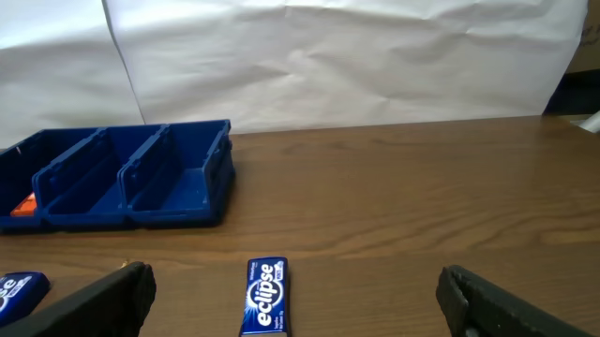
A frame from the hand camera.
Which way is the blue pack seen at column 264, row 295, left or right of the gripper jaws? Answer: Left.
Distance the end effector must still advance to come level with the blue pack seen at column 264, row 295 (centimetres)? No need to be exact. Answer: 10 cm.
